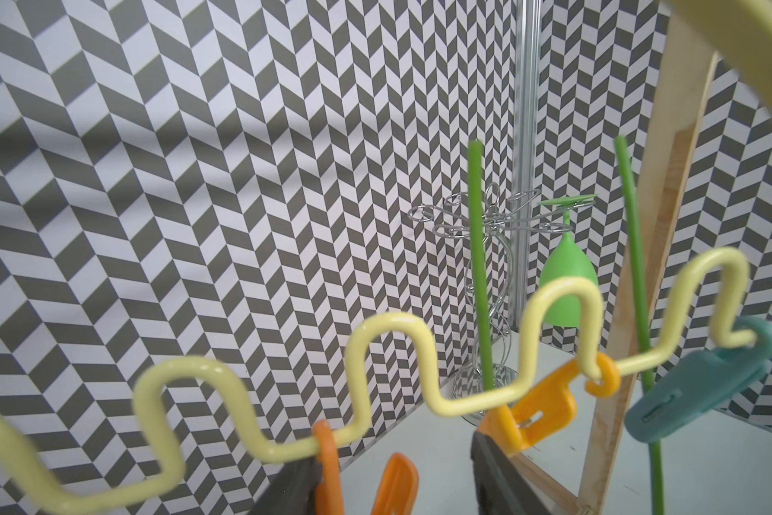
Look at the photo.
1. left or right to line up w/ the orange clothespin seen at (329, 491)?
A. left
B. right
A
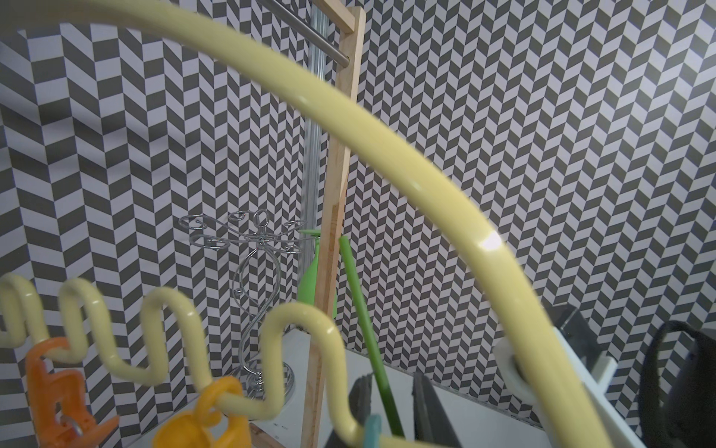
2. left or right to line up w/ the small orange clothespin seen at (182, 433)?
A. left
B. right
A
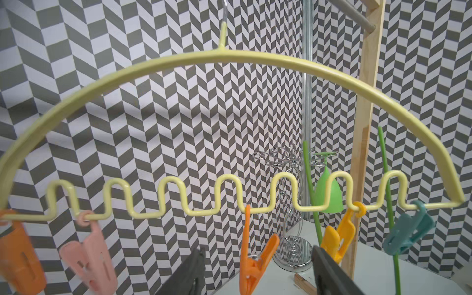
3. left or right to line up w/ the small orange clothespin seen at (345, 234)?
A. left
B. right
B
